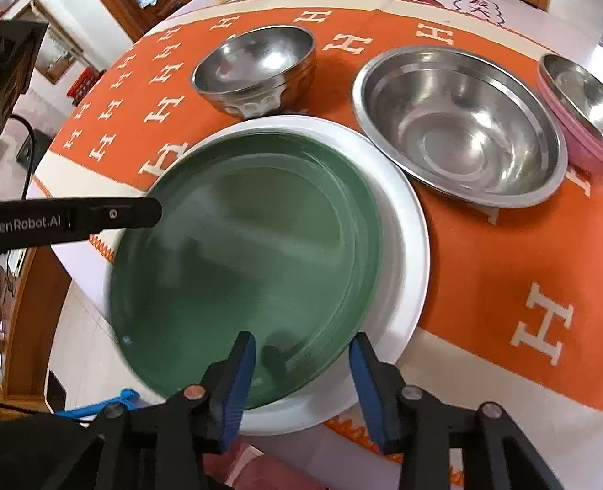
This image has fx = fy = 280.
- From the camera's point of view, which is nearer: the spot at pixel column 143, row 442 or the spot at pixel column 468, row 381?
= spot at pixel column 143, row 442
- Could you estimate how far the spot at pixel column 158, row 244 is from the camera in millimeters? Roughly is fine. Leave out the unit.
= 180
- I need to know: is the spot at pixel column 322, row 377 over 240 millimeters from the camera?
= no
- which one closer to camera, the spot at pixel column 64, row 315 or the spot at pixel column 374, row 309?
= spot at pixel column 374, row 309
